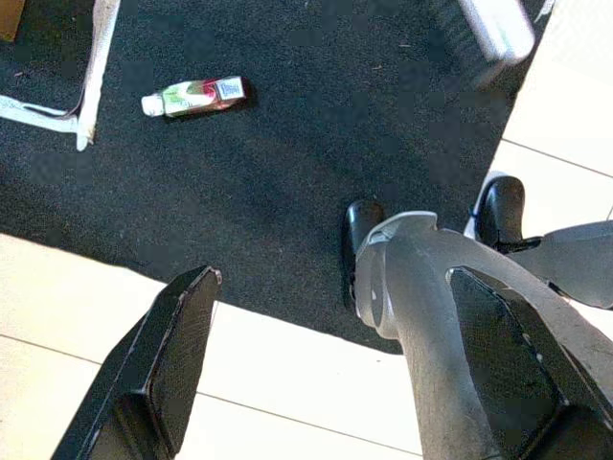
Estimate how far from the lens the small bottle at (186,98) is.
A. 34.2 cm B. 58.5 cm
B.
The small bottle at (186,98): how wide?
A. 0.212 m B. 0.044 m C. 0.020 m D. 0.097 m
B.
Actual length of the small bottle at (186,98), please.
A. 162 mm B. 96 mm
A.
